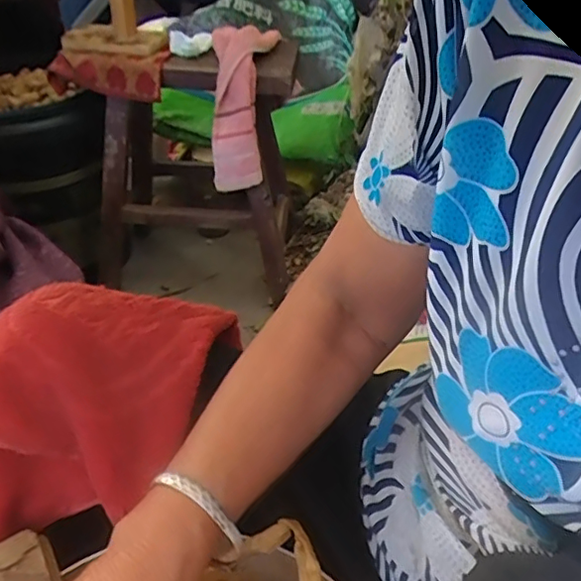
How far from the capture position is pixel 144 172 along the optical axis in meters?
1.073

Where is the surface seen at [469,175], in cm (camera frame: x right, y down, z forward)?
(7.9, -5.1, 25.2)

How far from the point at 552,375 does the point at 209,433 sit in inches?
7.55

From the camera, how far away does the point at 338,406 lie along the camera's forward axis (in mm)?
363

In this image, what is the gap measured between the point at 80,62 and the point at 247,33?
254 millimetres

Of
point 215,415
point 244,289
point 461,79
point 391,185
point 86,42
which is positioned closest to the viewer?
point 461,79

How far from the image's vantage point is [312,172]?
4.180 ft

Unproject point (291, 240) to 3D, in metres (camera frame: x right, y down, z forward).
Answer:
(0.003, -0.104, 1.181)

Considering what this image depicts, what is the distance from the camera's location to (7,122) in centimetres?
84.0

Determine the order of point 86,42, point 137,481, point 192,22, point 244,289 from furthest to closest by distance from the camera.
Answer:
1. point 192,22
2. point 244,289
3. point 86,42
4. point 137,481

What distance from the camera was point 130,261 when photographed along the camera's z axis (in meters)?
1.100

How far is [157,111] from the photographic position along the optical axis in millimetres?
1125

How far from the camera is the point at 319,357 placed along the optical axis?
35.3 cm

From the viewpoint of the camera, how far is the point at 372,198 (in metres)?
0.309

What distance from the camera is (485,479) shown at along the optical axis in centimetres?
29.6

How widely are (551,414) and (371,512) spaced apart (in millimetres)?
170

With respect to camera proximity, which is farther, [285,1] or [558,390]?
[285,1]

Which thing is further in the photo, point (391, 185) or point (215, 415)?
point (215, 415)

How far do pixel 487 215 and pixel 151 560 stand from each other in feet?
0.763

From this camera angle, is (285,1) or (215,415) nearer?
(215,415)

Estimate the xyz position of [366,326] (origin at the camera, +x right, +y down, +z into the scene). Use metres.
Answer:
(0.048, 0.023, 0.363)

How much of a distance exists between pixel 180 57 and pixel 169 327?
0.609m

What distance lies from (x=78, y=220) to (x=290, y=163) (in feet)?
1.513
